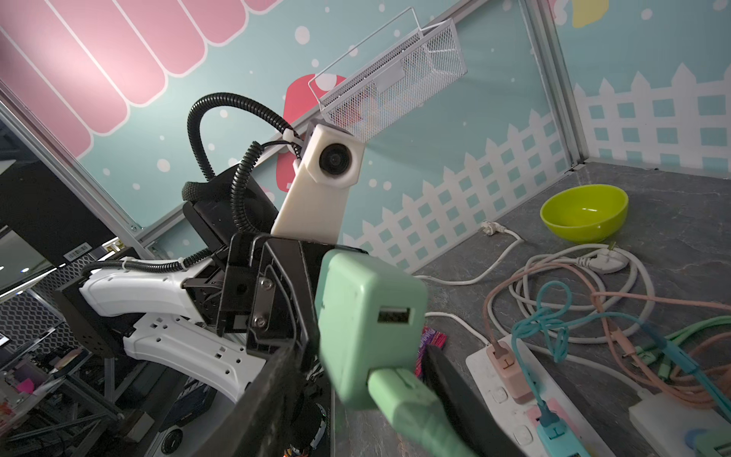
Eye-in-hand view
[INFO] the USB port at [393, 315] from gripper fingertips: 32 mm.
